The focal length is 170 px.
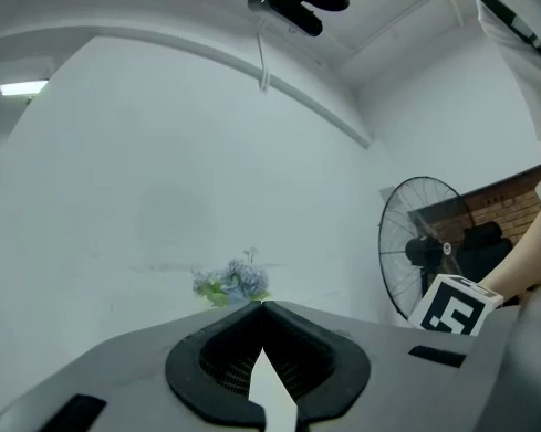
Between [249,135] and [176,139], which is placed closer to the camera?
[176,139]

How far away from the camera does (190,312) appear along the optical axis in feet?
1.271

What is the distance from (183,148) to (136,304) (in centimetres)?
49.7

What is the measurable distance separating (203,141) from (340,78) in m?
2.095

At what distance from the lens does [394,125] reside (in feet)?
4.696

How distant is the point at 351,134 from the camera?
1.367 metres

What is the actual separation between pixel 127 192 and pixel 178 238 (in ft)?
0.654

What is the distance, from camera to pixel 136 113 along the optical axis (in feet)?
1.417

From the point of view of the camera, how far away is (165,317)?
34.7cm

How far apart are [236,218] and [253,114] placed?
546mm

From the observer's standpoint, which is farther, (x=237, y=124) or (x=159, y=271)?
(x=237, y=124)

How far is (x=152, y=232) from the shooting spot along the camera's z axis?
0.391 meters

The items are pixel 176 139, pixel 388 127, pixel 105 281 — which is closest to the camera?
pixel 105 281

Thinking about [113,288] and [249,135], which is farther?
[249,135]

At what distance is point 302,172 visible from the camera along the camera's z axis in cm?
81.6

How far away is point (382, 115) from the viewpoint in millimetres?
1539

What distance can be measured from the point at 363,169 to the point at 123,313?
1671 millimetres

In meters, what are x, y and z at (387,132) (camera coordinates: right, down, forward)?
(1.248, -0.888, 1.496)

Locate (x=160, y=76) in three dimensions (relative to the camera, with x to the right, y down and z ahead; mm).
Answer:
(-458, -613, 514)

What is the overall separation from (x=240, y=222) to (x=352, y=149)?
123.0 centimetres

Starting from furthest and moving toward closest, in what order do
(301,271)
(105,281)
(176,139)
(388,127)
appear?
(388,127) > (301,271) > (176,139) > (105,281)

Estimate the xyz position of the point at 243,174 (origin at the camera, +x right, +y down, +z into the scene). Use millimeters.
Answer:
(-99, -160, 618)

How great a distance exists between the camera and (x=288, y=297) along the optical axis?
1.876 ft
